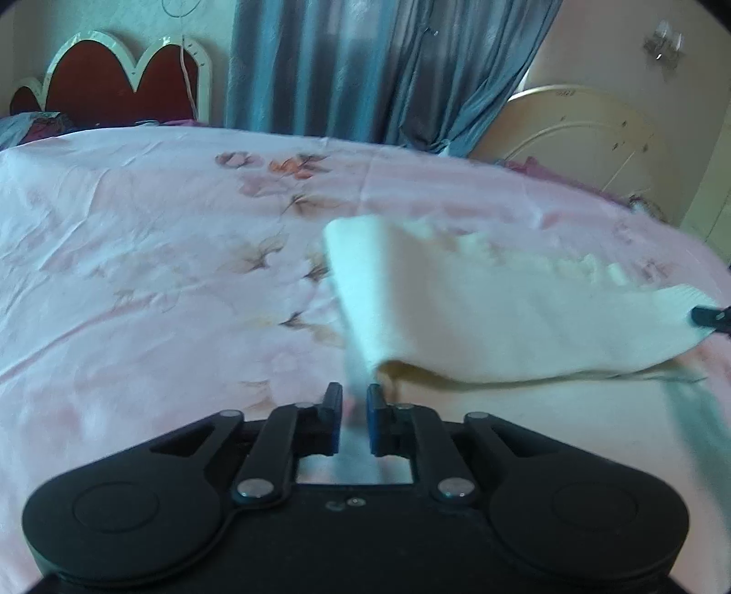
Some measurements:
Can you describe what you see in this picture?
A black two-fingered gripper faces a cream garment lying on a pink floral bedsheet, with another dark gripper tip at the right edge and blue curtains and headboards in the background.

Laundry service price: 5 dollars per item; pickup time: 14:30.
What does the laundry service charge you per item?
The laundry service charges 5 dollars per item.

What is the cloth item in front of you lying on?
The cream garment is lying on the pink floral bedsheet.

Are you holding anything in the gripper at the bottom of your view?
I don't see anything clearly held; my jaws are slightly apart, right by the edge of the cream fabric.

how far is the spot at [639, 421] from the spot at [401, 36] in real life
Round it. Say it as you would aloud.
one hundred forty-nine centimetres

